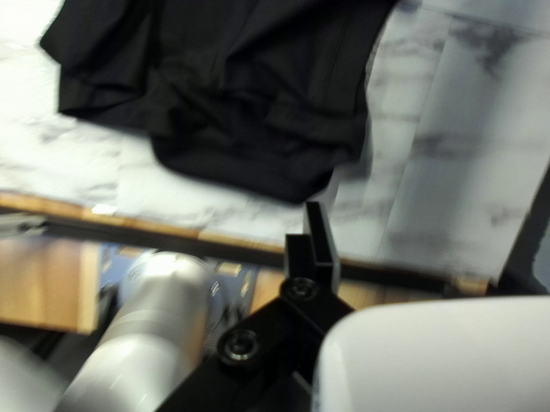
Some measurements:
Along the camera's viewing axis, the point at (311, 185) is 41.4 cm out.
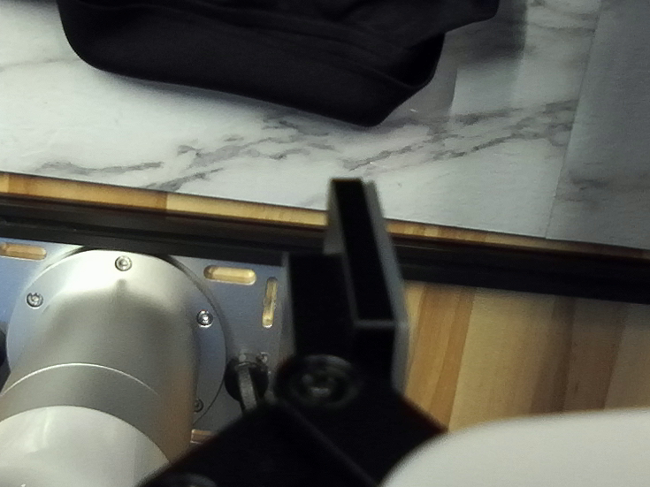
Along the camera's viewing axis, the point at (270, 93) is 46.1 cm out.
